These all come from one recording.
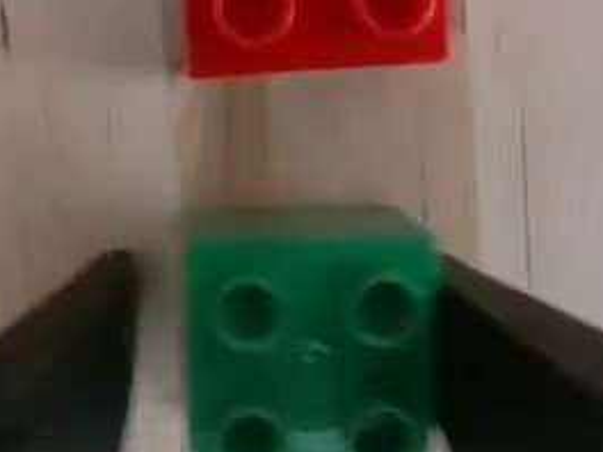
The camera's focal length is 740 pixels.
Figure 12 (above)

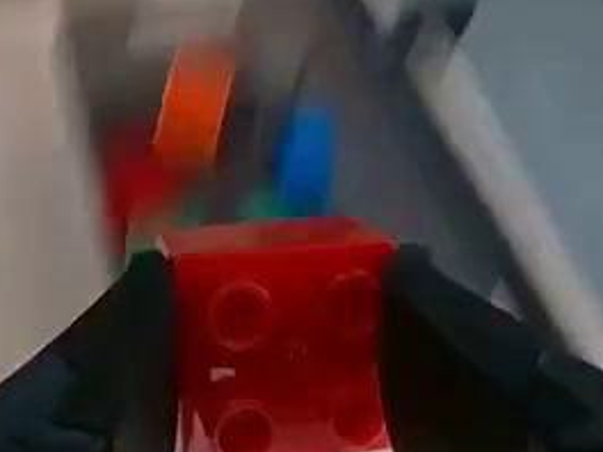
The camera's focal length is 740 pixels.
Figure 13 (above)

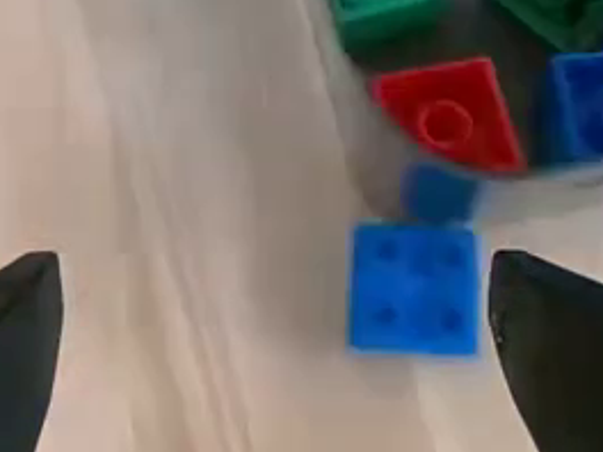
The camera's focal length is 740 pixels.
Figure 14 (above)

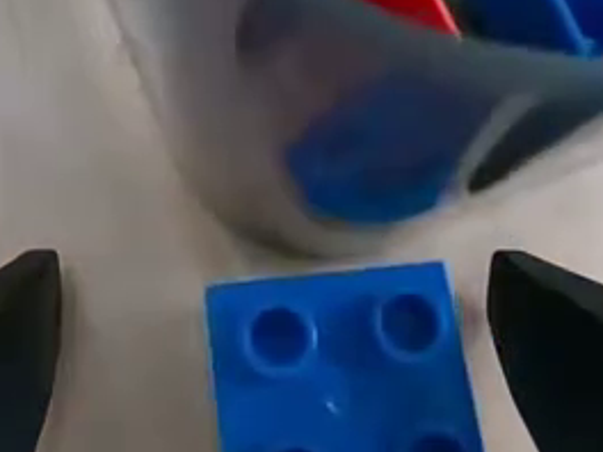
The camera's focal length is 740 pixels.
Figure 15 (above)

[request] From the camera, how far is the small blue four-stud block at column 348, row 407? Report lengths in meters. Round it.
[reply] 0.09
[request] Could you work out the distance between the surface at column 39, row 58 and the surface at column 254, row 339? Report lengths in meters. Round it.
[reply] 0.06
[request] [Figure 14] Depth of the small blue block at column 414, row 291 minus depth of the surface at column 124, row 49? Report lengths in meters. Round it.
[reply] -0.04
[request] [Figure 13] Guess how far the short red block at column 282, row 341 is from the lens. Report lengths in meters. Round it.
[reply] 0.10
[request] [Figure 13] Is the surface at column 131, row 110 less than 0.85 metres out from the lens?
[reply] yep
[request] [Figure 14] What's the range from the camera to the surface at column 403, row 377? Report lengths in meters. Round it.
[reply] 0.21
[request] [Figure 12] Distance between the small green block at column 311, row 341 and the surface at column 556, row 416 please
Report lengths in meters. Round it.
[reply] 0.03
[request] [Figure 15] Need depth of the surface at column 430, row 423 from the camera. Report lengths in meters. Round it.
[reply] 0.09
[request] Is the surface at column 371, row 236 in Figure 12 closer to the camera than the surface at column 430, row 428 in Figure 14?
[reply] yep
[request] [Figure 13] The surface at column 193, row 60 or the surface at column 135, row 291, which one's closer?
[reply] surface at column 135, row 291
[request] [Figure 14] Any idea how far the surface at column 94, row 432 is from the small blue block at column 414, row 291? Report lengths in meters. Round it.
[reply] 0.09
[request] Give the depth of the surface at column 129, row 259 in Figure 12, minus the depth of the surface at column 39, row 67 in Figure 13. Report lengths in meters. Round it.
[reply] -0.27
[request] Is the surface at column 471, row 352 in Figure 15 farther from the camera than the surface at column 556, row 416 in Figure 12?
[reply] yep
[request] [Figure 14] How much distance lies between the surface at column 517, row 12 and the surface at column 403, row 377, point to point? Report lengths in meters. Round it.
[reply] 0.11
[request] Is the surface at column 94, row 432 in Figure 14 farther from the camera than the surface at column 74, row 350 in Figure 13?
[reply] yep
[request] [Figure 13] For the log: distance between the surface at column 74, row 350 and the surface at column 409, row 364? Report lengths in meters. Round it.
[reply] 0.04
